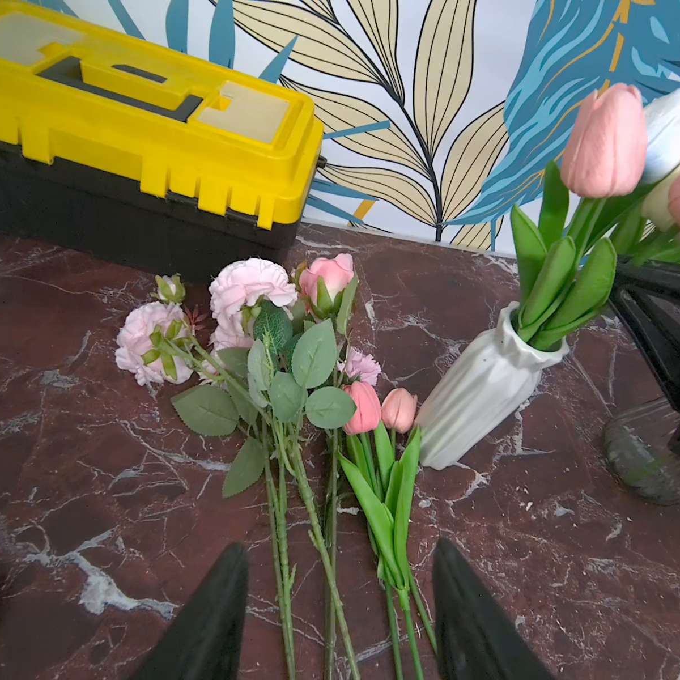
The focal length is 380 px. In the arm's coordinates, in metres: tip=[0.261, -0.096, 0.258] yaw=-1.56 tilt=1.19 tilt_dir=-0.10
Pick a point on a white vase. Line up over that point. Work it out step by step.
White vase: at (484, 388)
Spot straight below the gripper: (240, 640)
Error right in the image ~ 0.151 m
Error up in the image ~ 0.142 m
Image right, in the arm's axes = (cos(yaw), sin(yaw)) = (cos(-1.56), sin(-1.56)) = (0.011, -1.000)
Image up, in the arm's axes = (-sin(yaw), cos(yaw)) = (1.000, 0.011)
Move = error right * image right + error up * image up = 0.151 * (0.011, -1.000) + 0.142 * (1.000, 0.011) = (0.144, -0.149) m
Goal = tip + move = (0.261, -0.096) + (0.144, -0.149) = (0.405, -0.245) m
Length of the move = sqrt(0.144**2 + (-0.149)**2) = 0.207 m
Lined up to begin with (within 0.02 m)? 0.207 >= 0.02, so no
